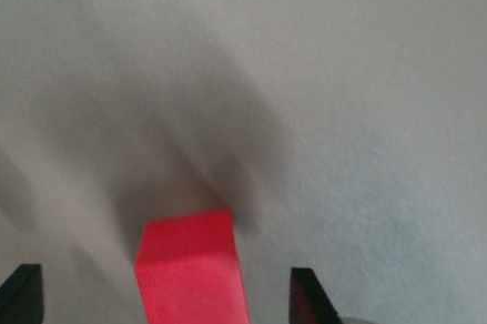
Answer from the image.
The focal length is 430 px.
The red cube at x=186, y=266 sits 2.9 cm from the gripper's fingertips.
